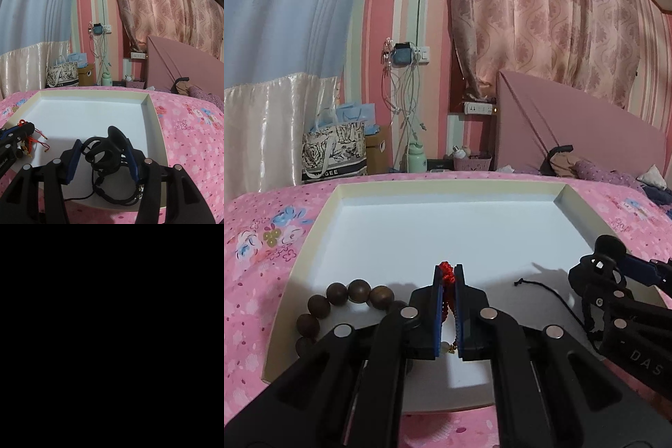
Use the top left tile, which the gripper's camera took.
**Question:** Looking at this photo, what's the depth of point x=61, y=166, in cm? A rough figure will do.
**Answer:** Roughly 7 cm

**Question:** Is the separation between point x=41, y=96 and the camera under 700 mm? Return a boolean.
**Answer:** True

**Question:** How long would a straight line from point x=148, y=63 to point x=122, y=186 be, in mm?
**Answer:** Roughly 974 mm

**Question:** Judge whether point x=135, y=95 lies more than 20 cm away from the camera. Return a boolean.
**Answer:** True

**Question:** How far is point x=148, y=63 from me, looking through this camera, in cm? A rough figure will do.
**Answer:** Roughly 86 cm

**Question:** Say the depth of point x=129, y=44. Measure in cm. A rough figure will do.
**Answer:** Roughly 88 cm

